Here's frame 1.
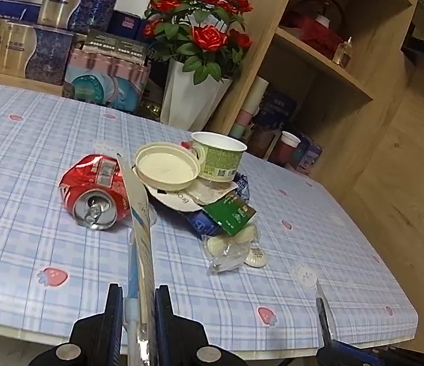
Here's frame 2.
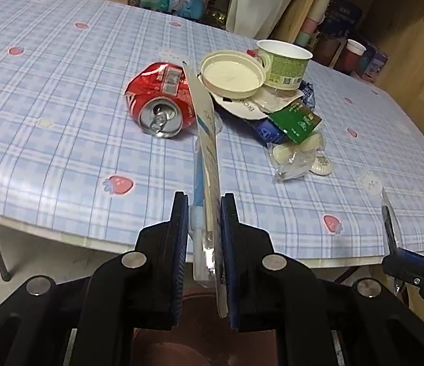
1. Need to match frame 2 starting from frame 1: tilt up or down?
down
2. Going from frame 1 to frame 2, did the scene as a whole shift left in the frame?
no
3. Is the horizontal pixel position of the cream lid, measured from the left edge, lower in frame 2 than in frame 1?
no
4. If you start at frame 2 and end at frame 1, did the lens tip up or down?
up
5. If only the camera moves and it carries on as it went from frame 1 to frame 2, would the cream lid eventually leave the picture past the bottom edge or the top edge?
the top edge
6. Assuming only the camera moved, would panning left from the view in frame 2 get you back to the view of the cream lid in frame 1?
no
